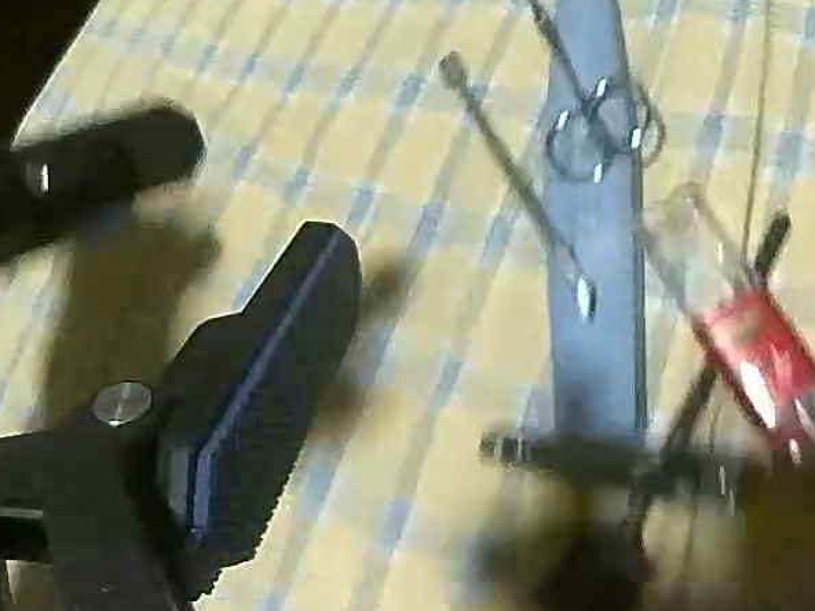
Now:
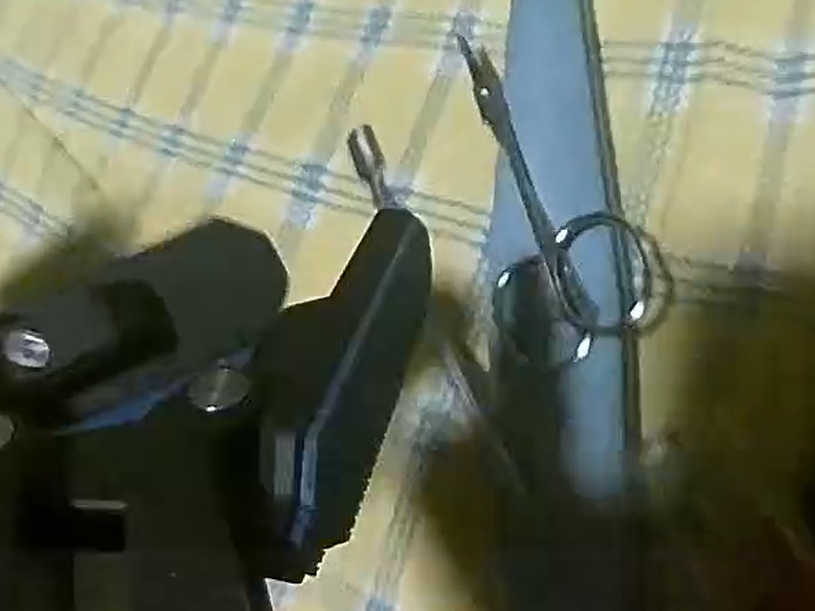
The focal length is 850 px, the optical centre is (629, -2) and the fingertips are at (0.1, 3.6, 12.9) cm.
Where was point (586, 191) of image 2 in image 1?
[609, 72]
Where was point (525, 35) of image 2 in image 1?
out of view
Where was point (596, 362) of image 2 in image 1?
[615, 173]
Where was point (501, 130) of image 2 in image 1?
[554, 44]
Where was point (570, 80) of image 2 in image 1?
[599, 14]
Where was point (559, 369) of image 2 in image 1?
[590, 178]
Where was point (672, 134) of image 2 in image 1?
[664, 43]
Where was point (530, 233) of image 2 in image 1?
[574, 98]
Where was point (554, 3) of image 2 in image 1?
out of view
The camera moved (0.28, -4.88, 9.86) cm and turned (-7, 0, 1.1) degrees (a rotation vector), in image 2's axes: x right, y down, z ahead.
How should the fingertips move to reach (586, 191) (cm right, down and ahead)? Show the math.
Same point in image 1: (609, 72)
Lens distortion: small
With the camera's turn undone = (609, 72) rotated by (7, 0, -1.1) degrees = (609, -32)
Shift in y = -32 - 191 = -223 px
Pixels from centre = -32 - (-2) = -30 px
Depth = (focal length * move down - pixels from centre * move ahead) / shift = (850 * (-4.88) - (-30) * 9.86) / (-223) = (-4148 - (-295.8)) / (-223) = -3852.2 / (-223) = 17.3 cm
Right of the camera = (x - centre x) * depth / focal length = (586 - 629) * 17.3 / 850 = -0.9 cm
Down from the camera = (y - centre y) * depth / focal length = (191 - (-2)) * 17.3 / 850 = 3.9 cm
From the fingertips = (right, down, depth) - fingertips = (-0.9, 3.9, 17.3) - (0.1, 3.6, 12.9) = (-1.0, 0.3, 4.4) cm
Between the fingers? no
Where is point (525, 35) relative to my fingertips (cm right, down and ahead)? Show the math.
Same point in image 1: out of view, so can't triangulate
Depth by eye ≈ 19.5 cm
Right of the camera = (x - centre x) * depth / focal length = (525 - 629) * 19.5 / 850 = -2.4 cm
Down from the camera = (y - centre y) * depth / focal length = (35 - (-2)) * 19.5 / 850 = 0.8 cm
From the fingertips = (right, down, depth) - fingertips = (-2.4, 0.8, 19.5) - (0.1, 3.6, 12.9) = (-2.5, -2.8, 6.6) cm
Between the fingers? no
